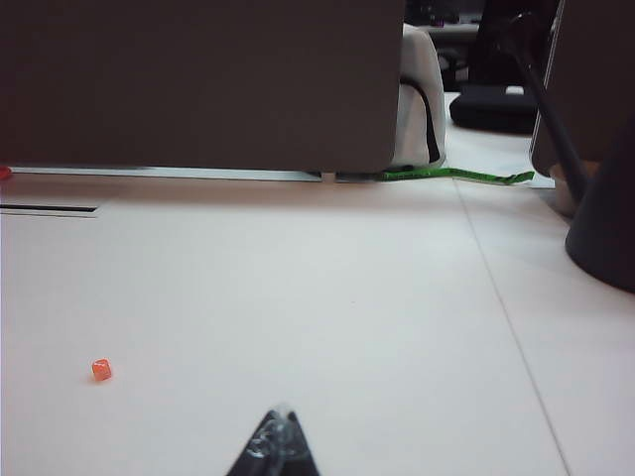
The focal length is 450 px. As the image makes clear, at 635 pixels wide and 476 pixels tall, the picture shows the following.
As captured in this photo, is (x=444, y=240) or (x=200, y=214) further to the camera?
(x=200, y=214)

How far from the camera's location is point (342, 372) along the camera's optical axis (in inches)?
14.34

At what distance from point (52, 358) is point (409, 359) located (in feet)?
0.99

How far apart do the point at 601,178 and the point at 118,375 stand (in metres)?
0.49

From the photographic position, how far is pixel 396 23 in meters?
0.58

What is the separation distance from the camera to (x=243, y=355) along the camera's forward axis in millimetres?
383

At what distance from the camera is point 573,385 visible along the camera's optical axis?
0.35m

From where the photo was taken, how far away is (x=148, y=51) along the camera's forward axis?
632 millimetres

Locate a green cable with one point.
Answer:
(446,173)

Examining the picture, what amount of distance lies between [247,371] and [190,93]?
449 mm

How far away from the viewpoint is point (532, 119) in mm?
900

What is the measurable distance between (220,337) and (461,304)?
23.1 cm

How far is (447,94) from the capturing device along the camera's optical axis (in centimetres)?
120.1

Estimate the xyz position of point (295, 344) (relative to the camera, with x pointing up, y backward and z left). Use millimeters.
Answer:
(-94, -395, 25)

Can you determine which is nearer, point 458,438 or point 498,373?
point 458,438

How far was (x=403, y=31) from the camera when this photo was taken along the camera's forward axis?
1.952 feet

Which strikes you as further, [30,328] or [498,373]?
[30,328]

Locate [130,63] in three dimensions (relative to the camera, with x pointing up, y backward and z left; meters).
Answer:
(0.245, -0.644, 0.274)
